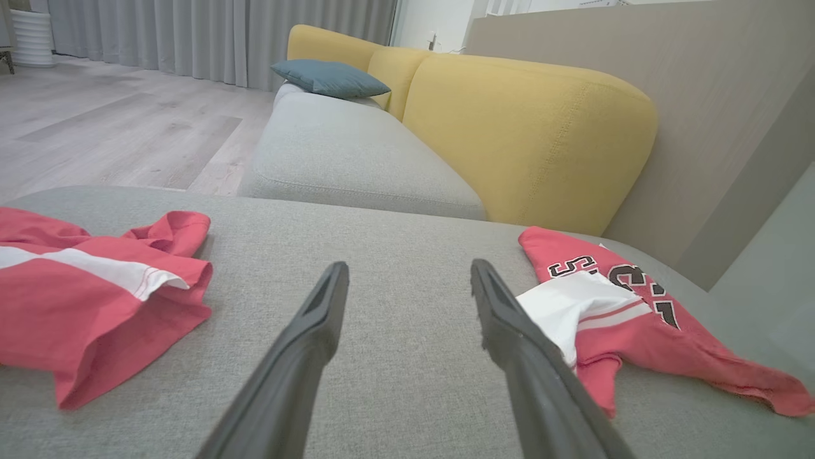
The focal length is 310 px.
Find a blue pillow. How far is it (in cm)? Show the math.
Location: (329, 78)
Endpoints: (271, 67), (390, 90)
Span in pixels = √((390 − 271)² + (90 − 67)²) = 121 px
Real span ≈ 65.6 cm
Depth = focal length × real span / span in pixels = 310 × 65.6 / 121 = 168.1 cm
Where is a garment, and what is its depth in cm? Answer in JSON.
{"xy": [103, 294], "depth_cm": 18.0}
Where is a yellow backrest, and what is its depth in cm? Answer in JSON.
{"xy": [538, 128], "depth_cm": 68.2}
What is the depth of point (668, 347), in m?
0.286
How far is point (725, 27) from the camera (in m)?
0.610
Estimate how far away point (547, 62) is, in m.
1.114
